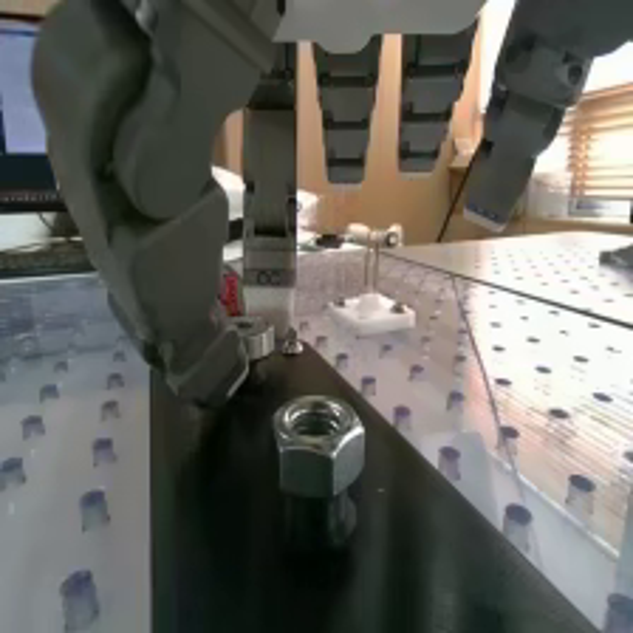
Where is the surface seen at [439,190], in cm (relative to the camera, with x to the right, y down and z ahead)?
(99.1, -78.3, 322.3)

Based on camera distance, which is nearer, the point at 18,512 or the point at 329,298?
the point at 18,512

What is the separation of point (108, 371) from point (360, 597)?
15.0 cm

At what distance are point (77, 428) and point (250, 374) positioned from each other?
0.061m

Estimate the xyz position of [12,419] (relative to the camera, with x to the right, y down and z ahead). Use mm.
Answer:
(-112, 29, 140)

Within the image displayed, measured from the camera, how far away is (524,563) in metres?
0.075

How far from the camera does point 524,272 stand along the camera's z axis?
1.174 ft

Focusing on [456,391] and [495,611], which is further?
[456,391]

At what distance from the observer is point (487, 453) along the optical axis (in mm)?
118

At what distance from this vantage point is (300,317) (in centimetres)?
23.9

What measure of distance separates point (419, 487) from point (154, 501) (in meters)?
0.063

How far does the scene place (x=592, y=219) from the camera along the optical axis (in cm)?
238.4

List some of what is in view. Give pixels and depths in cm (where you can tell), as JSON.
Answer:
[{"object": "silver hex nut", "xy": [320, 447], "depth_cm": 7.6}, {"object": "small shiny metal ring-shaped bearing", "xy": [255, 337]}]

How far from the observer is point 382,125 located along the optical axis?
2902 mm

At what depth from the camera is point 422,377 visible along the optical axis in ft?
0.541

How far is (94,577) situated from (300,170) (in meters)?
2.692

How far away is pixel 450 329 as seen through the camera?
216 mm

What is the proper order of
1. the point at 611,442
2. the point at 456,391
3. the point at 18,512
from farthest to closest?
the point at 456,391 > the point at 611,442 > the point at 18,512
